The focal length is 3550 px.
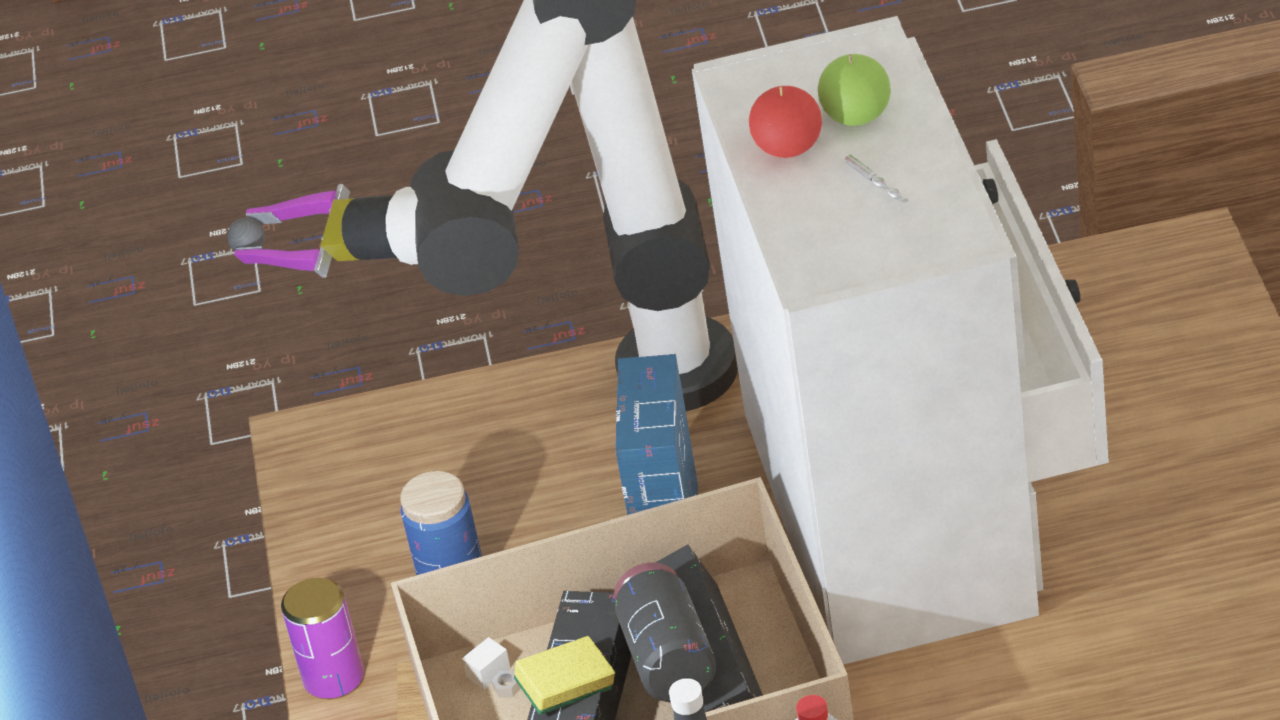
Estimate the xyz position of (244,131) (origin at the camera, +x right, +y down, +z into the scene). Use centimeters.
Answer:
(-66.8, -38.6, 599.6)

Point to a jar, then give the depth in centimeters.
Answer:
(662,629), 349.1 centimeters

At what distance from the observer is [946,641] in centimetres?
366.2

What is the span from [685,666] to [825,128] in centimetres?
55.1

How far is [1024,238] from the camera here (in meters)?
3.669

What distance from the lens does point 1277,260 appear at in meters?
4.555

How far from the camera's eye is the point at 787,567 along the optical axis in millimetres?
3652

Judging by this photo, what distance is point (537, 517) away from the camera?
12.720ft

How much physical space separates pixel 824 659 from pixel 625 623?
20.5 centimetres

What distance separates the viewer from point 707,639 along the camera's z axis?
11.750ft

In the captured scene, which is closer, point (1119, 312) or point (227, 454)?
point (1119, 312)

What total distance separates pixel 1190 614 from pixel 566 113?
8.091ft

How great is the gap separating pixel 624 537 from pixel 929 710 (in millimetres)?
368

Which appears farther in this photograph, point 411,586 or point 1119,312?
point 1119,312

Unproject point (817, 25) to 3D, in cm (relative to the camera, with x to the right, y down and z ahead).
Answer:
(30.0, -56.6, 600.4)

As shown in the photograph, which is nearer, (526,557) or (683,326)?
(526,557)

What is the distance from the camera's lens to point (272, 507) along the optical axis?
3.944 m

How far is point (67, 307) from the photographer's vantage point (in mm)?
5713
